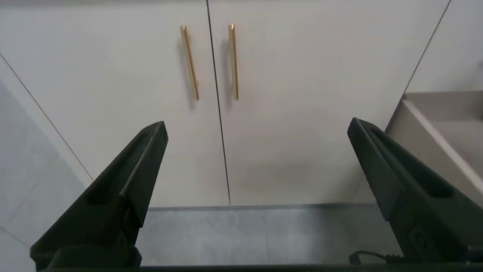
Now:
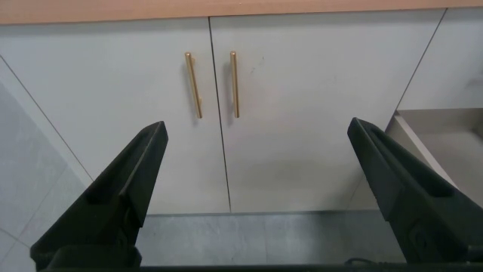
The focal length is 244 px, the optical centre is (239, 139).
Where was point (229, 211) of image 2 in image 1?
[228, 204]
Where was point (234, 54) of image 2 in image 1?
[233, 27]
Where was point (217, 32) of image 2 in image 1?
[215, 3]
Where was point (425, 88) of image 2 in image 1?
[435, 69]
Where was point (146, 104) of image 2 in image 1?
[140, 86]
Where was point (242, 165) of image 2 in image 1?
[242, 154]
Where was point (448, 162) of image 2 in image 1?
[457, 151]
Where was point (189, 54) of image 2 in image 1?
[184, 27]
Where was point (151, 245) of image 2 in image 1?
[148, 240]
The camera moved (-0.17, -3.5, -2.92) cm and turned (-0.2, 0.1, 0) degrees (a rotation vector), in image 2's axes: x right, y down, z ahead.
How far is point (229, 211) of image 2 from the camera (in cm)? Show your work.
Same point in image 1: (228, 204)
Lens distortion: small
Corrected for the turn = (228, 204) rotated by (0.2, -0.1, 0) degrees = (228, 203)
Disparity in y = 203 - 211 = -8 px, too small to triangulate
Depth by eye ~ 81.6 cm
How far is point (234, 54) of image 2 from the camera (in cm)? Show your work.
Same point in image 1: (233, 27)
Lens distortion: small
Corrected for the turn = (233, 27) rotated by (0.2, -0.1, 0) degrees = (233, 26)
Disparity in y = 26 - 54 = -28 px
Pixels from centre = 26 - 139 = -113 px
Depth = (focal length * move down - pixels from centre * move ahead) / disparity = (244 * (-3.5) - (-113) * (-2.92)) / (-28) = (-854 - 329.96) / (-28) = -1183.96 / (-28) = 42.3 cm
